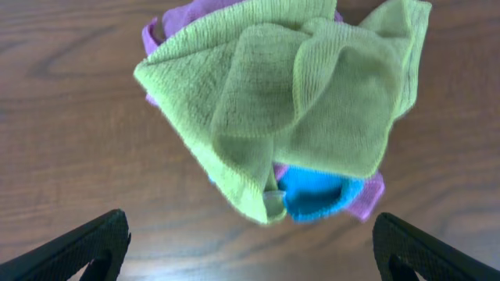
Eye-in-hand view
- forward gap from the gripper tips along the tool axis to the green cloth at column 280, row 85: 8 centimetres
- the green cloth left-right offset from the gripper axis: right by 2 centimetres
